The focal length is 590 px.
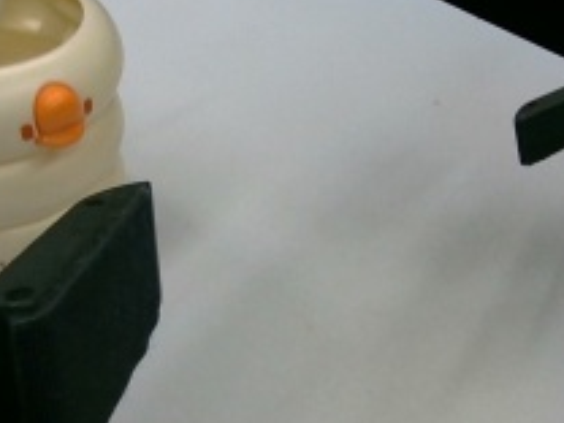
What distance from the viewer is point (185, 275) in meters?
0.267

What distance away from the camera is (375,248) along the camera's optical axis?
0.298 metres

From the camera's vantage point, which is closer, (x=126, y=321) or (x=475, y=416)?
(x=126, y=321)

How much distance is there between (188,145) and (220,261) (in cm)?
8.3

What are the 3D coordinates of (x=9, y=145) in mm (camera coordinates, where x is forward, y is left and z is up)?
(191, 86, 21)

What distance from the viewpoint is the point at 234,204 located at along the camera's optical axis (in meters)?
0.303

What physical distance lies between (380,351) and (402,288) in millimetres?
38

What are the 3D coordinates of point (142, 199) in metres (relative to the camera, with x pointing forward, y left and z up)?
(0.094, 0.022, 0.002)

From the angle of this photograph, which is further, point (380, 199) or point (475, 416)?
point (380, 199)

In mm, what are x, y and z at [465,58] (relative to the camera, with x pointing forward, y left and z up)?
(448, -145, 121)

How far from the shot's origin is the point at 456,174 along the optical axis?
348mm

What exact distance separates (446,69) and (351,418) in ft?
0.952

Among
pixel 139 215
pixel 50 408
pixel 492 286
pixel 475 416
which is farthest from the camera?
pixel 492 286

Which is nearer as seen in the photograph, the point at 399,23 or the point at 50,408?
the point at 50,408

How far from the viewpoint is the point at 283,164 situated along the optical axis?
32.9cm

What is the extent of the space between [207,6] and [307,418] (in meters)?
0.318

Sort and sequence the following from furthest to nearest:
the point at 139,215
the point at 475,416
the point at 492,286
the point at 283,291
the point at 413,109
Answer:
the point at 413,109 > the point at 492,286 > the point at 283,291 > the point at 475,416 > the point at 139,215

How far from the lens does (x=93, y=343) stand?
0.255ft

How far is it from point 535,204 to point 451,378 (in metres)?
0.141

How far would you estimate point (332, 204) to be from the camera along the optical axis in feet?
1.031

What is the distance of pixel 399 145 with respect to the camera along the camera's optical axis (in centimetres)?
35.8

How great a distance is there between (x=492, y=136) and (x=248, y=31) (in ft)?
0.618

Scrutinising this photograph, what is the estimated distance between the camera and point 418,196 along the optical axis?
330 mm
